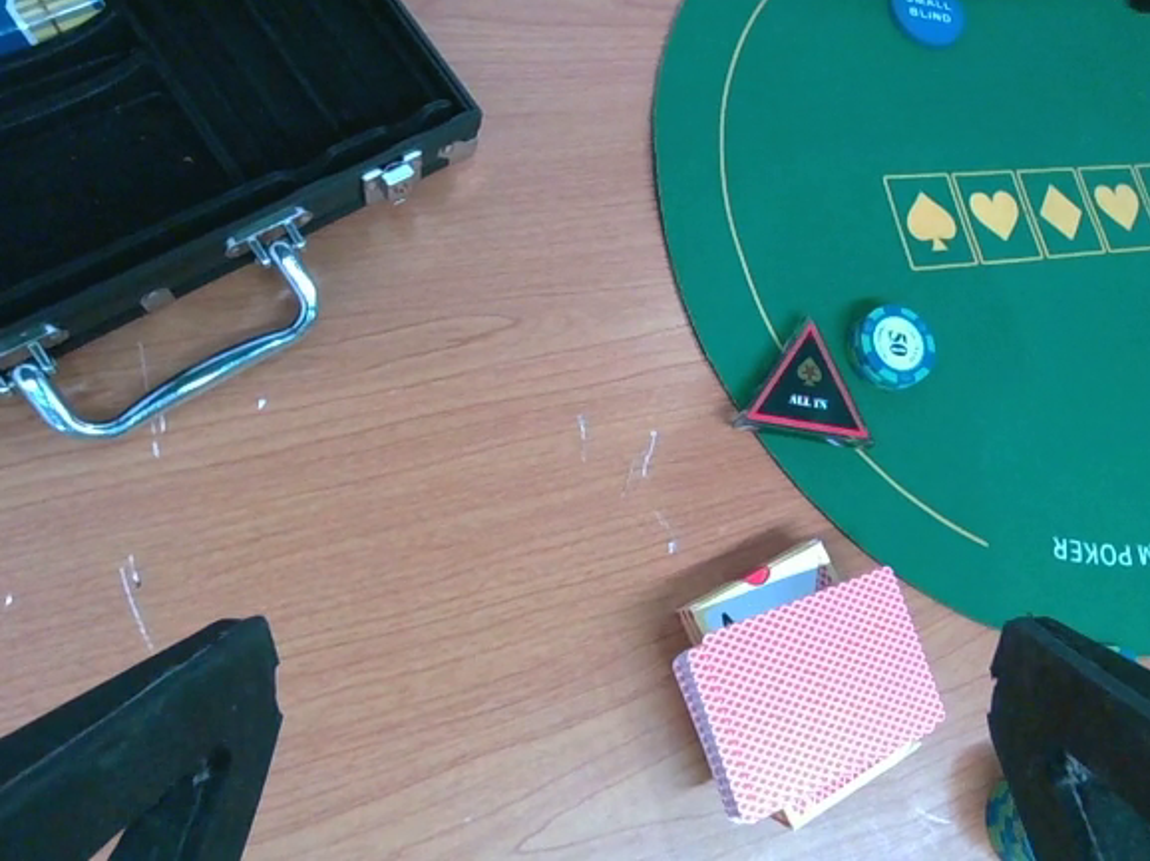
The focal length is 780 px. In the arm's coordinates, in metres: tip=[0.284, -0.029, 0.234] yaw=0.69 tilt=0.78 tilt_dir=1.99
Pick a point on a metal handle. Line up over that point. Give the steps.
Metal handle: at (231, 358)
Spot straight below the gripper: (484, 648)
Error right in the picture ≈ -0.104 m
Error up in the picture ≈ 0.105 m
Picture right, in the arm's axes = (cos(yaw), sin(yaw)) = (cos(0.69), sin(0.69)) = (0.771, 0.637)
Picture up, in the arm's axes = (-sin(yaw), cos(yaw)) = (-0.637, 0.771)
Move = error right × picture right + error up × picture up = -0.104 × (0.771, 0.637) + 0.105 × (-0.637, 0.771) = (-0.147, 0.015) m
Target = tip + move = (0.284, -0.029) + (-0.147, 0.015) = (0.137, -0.014) m
Distance to move = √((-0.147)² + 0.015²) = 0.148 m
Lined up before the move (within 0.02 m)? 0.148 ≥ 0.02, so no
